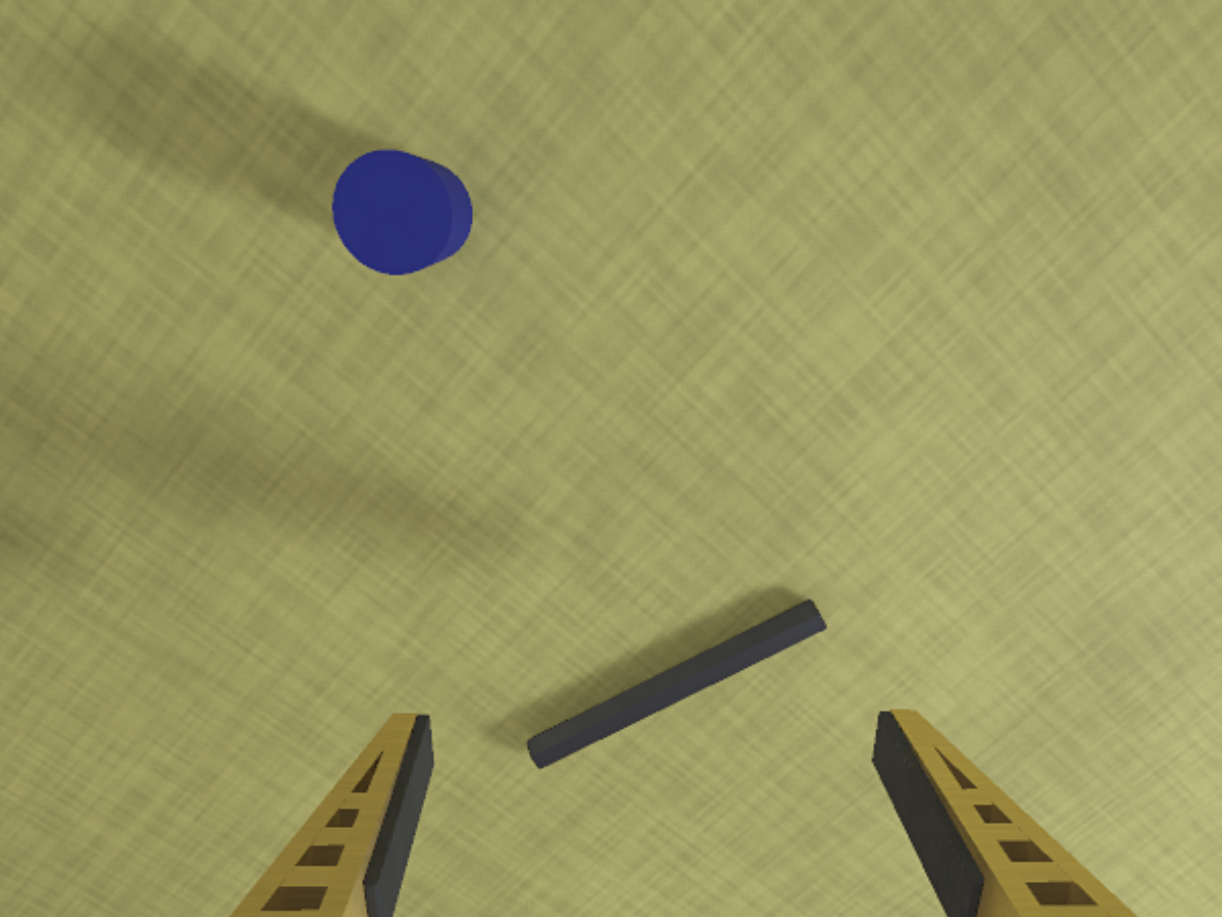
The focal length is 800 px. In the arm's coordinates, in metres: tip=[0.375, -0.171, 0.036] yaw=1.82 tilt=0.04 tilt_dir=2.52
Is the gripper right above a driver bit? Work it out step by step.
Driver bit: pixel (677, 683)
Where the gripper would land: (634, 619)
Gap right in the image: about 0.009 m
Gap up in the image: about -0.013 m
Image right, in the arm's axes = (cos(yaw), sin(yaw)) = (cos(1.82), sin(1.82)) = (-0.247, 0.969)
Image up, in the arm's axes = (-sin(yaw), cos(yaw)) = (-0.969, -0.247)
Move = gap right * image right + gap up * image up = 0.009 * (-0.247, 0.969) + (-0.013) * (-0.969, -0.247) = (0.010, 0.012) m
Goal = tip + move = (0.375, -0.171) + (0.010, 0.012) = (0.385, -0.159) m
Distance to move = sqrt(0.010^2 + 0.012^2) = 0.016 m
Lined up (within 0.02 m)? 0.016 < 0.02, so yes
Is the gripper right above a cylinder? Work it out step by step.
Cylinder: pixel (400, 210)
Where the gripper would land: (634, 619)
Gap right in the image: about -0.039 m
Gap up in the image: about 0.088 m
Image right, in the arm's axes = (cos(yaw), sin(yaw)) = (cos(1.82), sin(1.82)) = (-0.247, 0.969)
Image up, in the arm's axes = (-sin(yaw), cos(yaw)) = (-0.969, -0.247)
Move = gap right * image right + gap up * image up = -0.039 * (-0.247, 0.969) + 0.088 * (-0.969, -0.247) = (-0.076, -0.060) m
Goal = tip + move = (0.375, -0.171) + (-0.076, -0.060) = (0.299, -0.231) m
Distance to move = sqrt((-0.076)^2 + (-0.060)^2) = 0.097 m
Lined up (within 0.02 m)? 0.097 >= 0.02, so no
